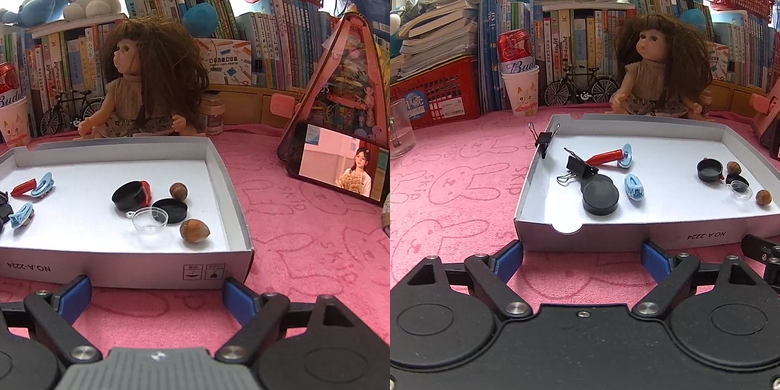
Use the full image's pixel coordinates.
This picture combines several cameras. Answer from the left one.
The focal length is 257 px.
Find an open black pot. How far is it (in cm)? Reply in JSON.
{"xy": [130, 196], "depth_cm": 23.9}
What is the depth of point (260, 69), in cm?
42.8
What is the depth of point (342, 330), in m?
0.055
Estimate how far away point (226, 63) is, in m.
0.428
